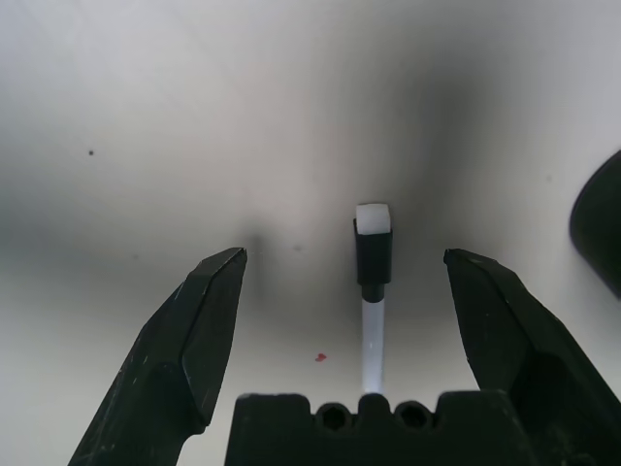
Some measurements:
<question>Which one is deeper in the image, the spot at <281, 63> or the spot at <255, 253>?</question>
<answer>the spot at <255, 253></answer>
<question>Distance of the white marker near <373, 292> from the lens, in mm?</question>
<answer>approximately 151 millimetres</answer>
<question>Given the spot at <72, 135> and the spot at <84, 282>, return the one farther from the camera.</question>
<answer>the spot at <84, 282></answer>
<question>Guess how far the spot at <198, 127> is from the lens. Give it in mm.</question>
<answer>approximately 117 millimetres</answer>
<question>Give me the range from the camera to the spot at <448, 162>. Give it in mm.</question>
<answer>approximately 123 millimetres</answer>
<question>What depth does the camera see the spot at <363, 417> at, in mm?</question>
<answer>approximately 60 millimetres</answer>
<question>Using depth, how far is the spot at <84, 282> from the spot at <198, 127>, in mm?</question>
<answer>approximately 85 millimetres</answer>
